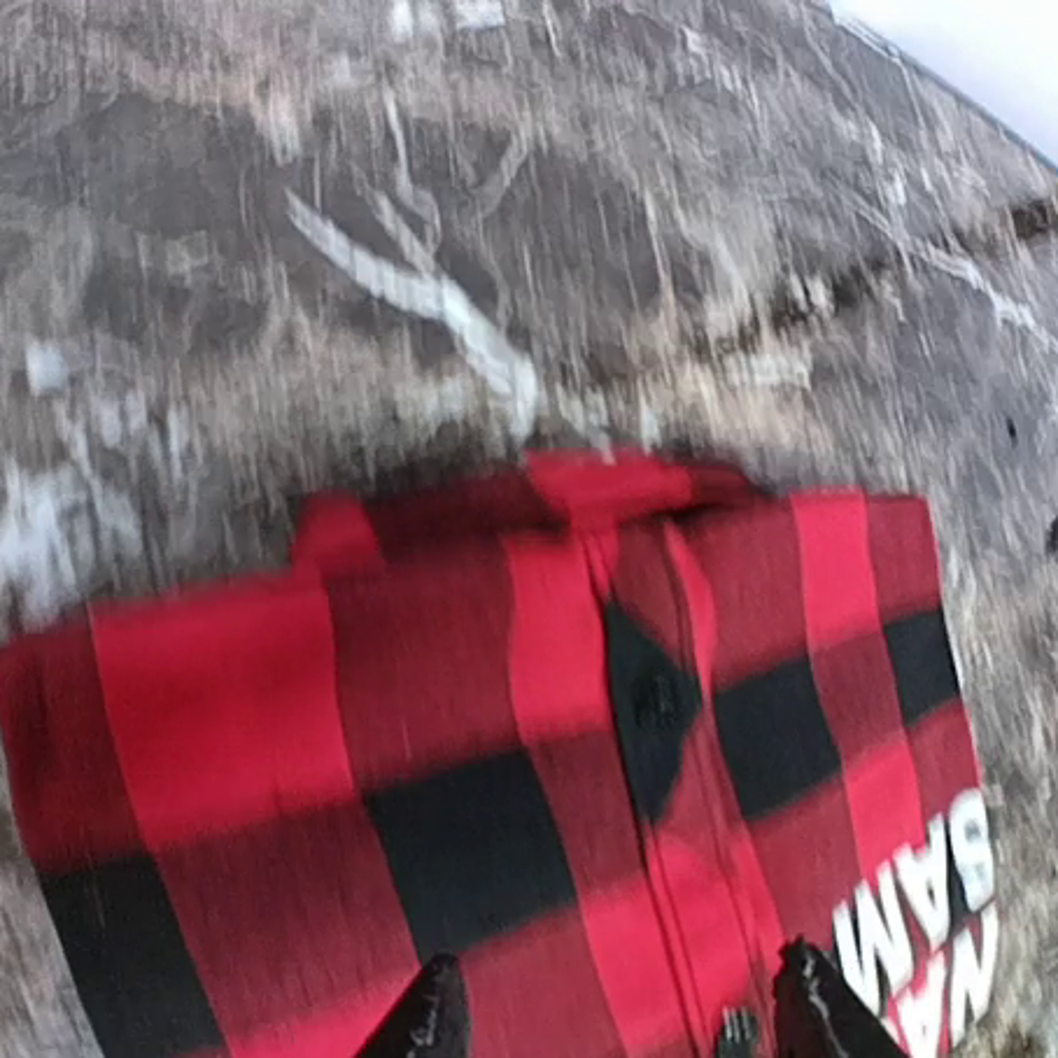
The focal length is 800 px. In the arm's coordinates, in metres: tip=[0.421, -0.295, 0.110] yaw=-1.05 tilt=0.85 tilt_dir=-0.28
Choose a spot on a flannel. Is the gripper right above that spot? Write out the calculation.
Flannel: pixel (593, 728)
Going straight down, the gripper lands at: (436, 894)
Error right in the image ≈ 0.038 m
Error up in the image ≈ 0.029 m
Image right, in the arm's axes = (cos(yaw), sin(yaw)) = (cos(-1.05), sin(-1.05)) = (0.498, -0.867)
Image up, in the arm's axes = (-sin(yaw), cos(yaw)) = (0.867, 0.498)
Move = error right × image right + error up × image up = 0.038 × (0.498, -0.867) + 0.029 × (0.867, 0.498) = (0.044, -0.019) m
Goal = tip + move = (0.421, -0.295) + (0.044, -0.019) = (0.465, -0.314) m
Length of the move = √(0.044² + (-0.019)²) = 0.048 m
Lined up (within 0.02 m)? 0.048 ≥ 0.02, so no
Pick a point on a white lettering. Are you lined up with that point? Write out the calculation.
White lettering: pixel (970, 968)
Going straight down, the gripper lands at: (436, 894)
Error right in the image ≈ 0.196 m
Error up in the image ≈ -0.072 m
Image right, in the arm's axes = (cos(yaw), sin(yaw)) = (cos(-1.05), sin(-1.05)) = (0.498, -0.867)
Image up, in the arm's axes = (-sin(yaw), cos(yaw)) = (0.867, 0.498)
Move = error right × image right + error up × image up = 0.196 × (0.498, -0.867) + (-0.072) × (0.867, 0.498) = (0.035, -0.206) m
Goal = tip + move = (0.421, -0.295) + (0.035, -0.206) = (0.456, -0.501) m
Length of the move = √(0.035² + (-0.206)²) = 0.209 m
Lined up (within 0.02 m)? 0.209 ≥ 0.02, so no
